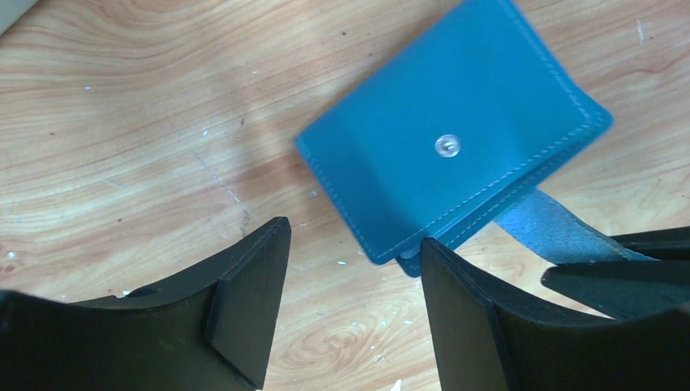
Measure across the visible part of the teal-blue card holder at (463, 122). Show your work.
Physical span ~ 10.3 cm
Edges: (344, 220), (550, 53)
Apparent span = sqrt((550 - 344)**2 + (220 - 53)**2) = 265 px
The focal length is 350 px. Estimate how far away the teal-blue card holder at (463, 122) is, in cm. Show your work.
Depth = focal length * physical span / apparent span = 350 * 10.3 / 265 = 13.6 cm
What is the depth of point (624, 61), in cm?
17.9
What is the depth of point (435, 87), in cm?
14.1
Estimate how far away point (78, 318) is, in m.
0.044
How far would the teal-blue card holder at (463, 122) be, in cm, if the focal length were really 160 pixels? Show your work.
Depth = focal length * physical span / apparent span = 160 * 10.3 / 265 = 6.2 cm
